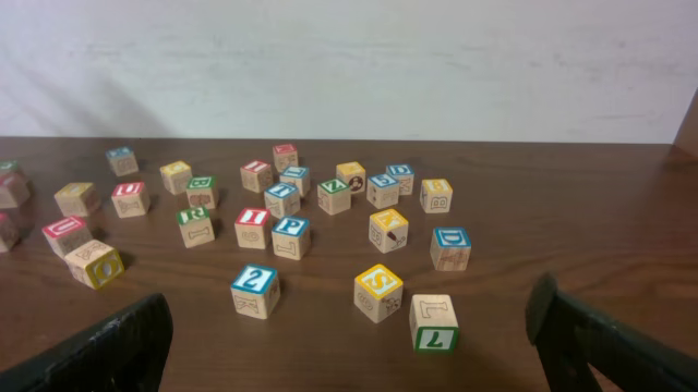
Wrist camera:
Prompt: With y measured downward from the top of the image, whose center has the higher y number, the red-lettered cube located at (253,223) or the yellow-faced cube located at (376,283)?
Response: The yellow-faced cube

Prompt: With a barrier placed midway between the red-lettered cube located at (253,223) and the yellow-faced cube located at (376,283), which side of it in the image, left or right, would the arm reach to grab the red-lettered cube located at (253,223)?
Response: Left

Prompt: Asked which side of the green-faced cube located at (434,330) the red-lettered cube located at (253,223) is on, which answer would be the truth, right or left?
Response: Left

